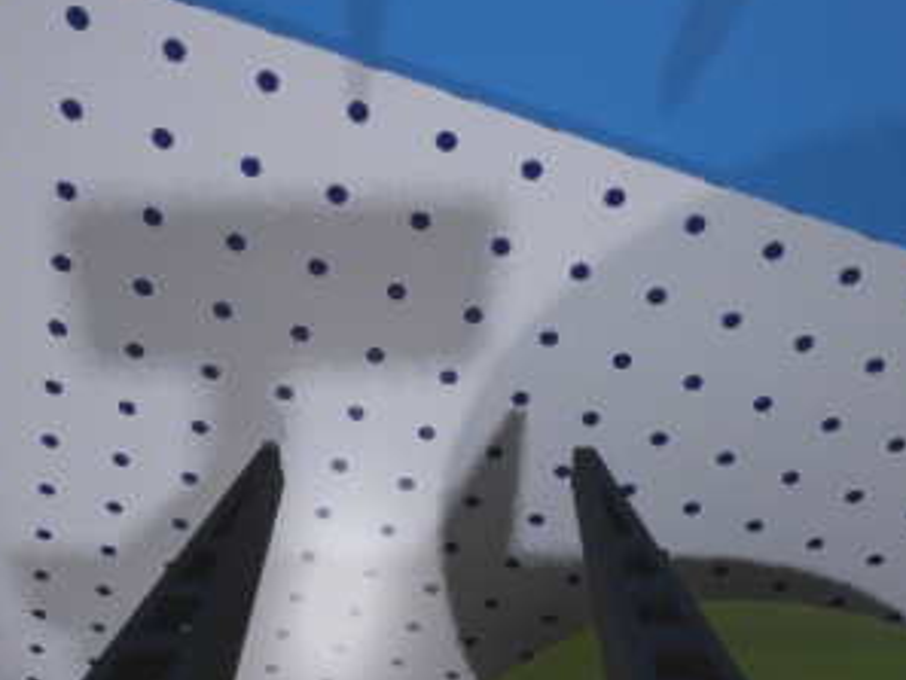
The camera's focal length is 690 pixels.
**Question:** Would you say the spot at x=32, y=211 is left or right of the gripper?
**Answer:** To grasp the spot at x=32, y=211, the jaws have to slide left.

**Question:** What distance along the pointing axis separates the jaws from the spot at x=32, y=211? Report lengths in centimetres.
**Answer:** Along the gripper's pointing direction, the spot at x=32, y=211 lies ahead of the fingertips by 3.3 centimetres.

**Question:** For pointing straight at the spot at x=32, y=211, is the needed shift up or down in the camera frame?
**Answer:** In the camera picture, the jaws need to travel toward the spot at x=32, y=211 by going up.

